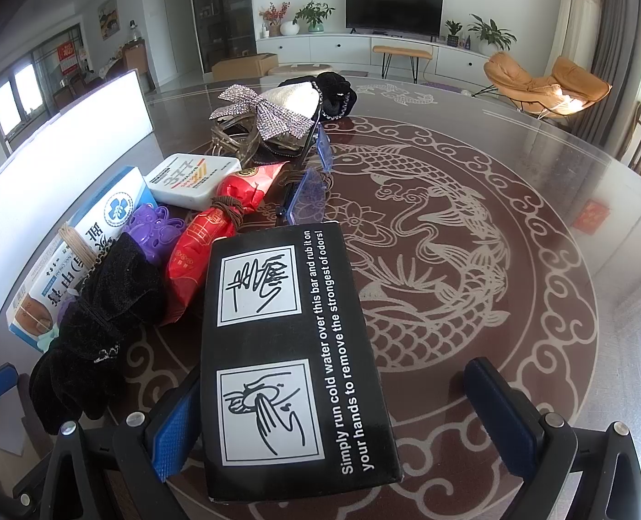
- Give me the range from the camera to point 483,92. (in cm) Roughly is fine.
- Depth: 146 cm.
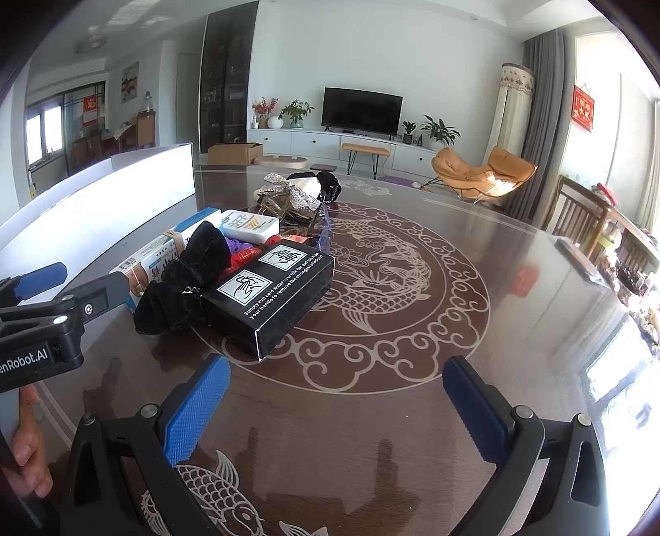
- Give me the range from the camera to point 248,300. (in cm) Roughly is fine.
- Depth: 16 cm.
